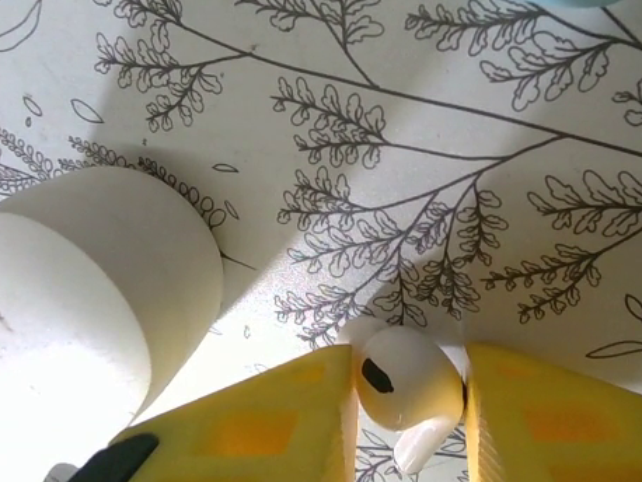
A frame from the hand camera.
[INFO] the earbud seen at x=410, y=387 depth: 0.09 metres
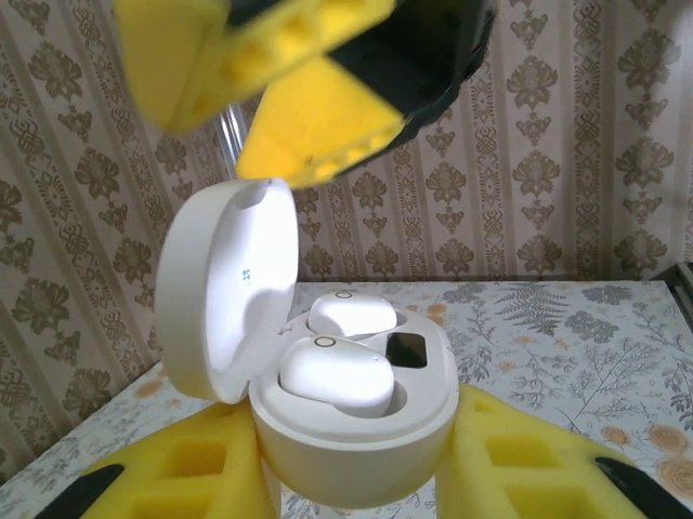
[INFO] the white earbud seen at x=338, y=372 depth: 0.07 metres
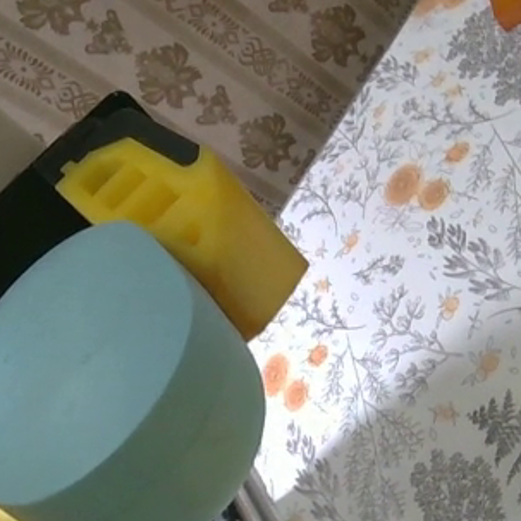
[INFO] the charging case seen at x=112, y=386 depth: 0.08 metres
